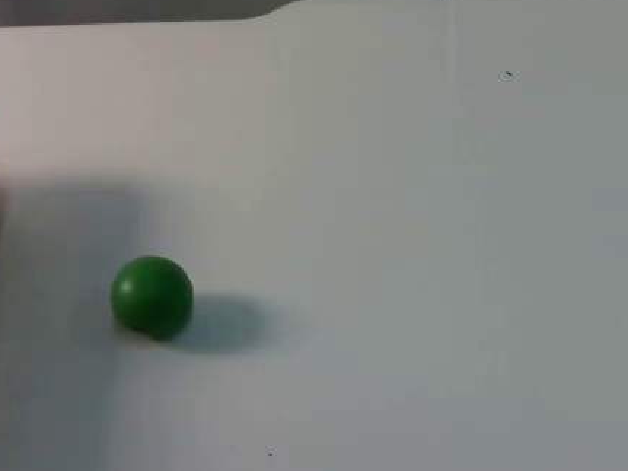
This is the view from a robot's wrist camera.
### teleop here, will the ball fit between the pads at 3 inches open? Yes or no?
yes

### Give me the range from the camera to the ball. Spell it out.
eighteen inches

